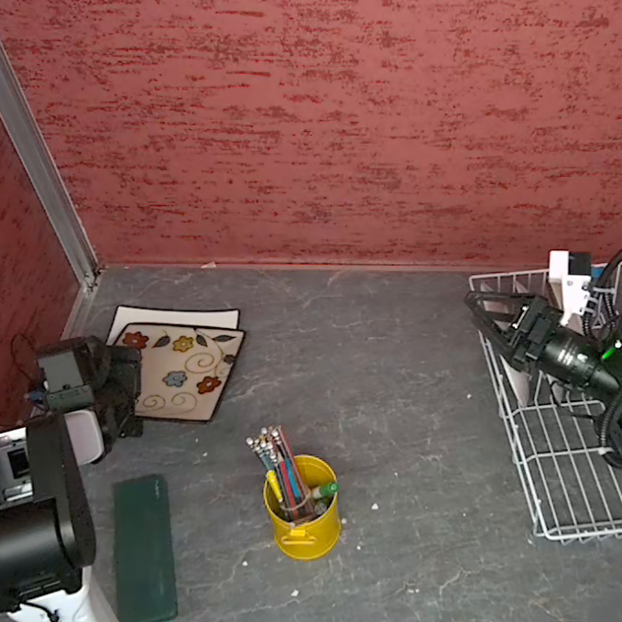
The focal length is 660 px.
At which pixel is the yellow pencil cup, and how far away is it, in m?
(306, 519), 0.811 m
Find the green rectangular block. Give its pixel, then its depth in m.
(141, 527), 0.905 m
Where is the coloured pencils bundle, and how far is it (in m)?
(284, 476), 0.819 m
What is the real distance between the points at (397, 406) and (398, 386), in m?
0.039
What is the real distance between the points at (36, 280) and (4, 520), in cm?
70.9
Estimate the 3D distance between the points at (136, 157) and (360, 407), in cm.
55.3
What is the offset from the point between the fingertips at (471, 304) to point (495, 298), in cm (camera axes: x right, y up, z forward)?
1.8, 0.5, -5.5
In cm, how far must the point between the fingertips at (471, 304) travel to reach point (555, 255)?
11.2
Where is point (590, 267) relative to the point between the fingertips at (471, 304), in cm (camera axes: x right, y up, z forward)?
13.3, 4.2, -2.6
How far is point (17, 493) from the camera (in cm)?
55.6
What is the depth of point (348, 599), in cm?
86.1
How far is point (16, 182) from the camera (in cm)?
105.5
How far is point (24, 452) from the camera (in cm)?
55.9
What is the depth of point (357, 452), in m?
1.000
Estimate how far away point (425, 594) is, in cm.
86.6
